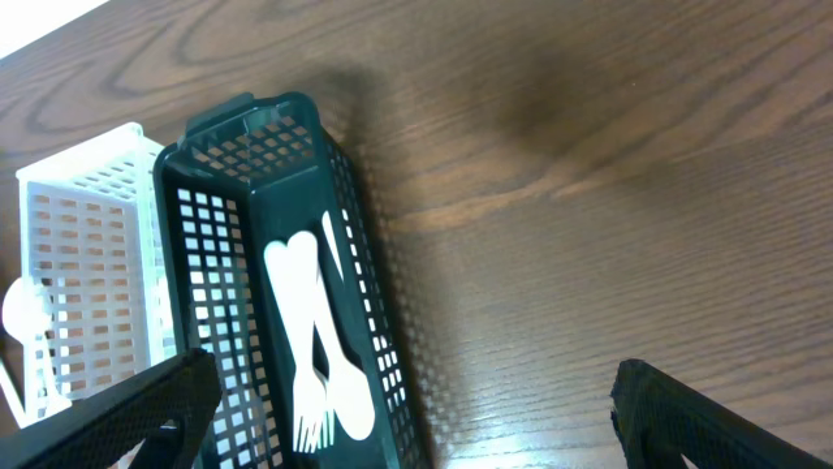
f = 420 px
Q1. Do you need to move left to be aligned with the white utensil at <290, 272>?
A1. Yes.

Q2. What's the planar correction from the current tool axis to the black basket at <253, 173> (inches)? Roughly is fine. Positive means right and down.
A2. [-5, 1]

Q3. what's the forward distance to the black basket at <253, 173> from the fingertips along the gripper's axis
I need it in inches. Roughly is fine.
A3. 10

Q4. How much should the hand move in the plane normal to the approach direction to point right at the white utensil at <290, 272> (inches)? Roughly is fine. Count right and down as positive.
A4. [-4, 4]

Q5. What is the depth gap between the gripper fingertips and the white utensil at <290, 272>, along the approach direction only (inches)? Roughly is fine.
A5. 8

